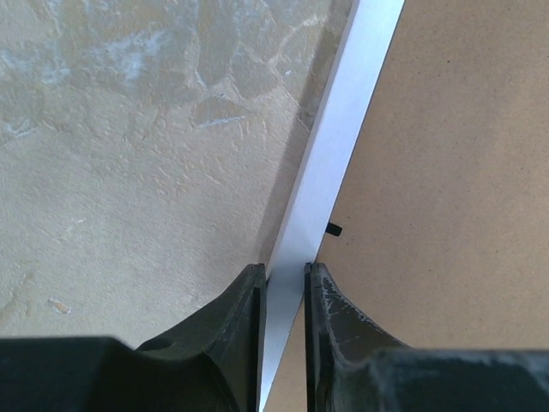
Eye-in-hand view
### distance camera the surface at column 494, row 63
0.137 m

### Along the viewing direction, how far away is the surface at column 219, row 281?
0.159 m

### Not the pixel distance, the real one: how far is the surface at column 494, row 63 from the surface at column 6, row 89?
0.182 m

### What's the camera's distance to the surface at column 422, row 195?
0.149 m

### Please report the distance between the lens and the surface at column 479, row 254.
0.155 m

